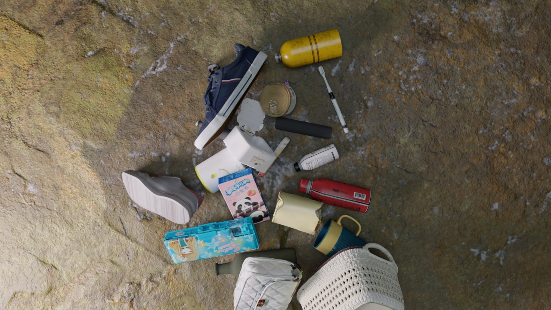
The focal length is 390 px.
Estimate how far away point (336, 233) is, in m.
0.94
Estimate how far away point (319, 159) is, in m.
0.99
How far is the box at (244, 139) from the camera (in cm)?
98.6
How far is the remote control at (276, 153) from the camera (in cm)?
101.5
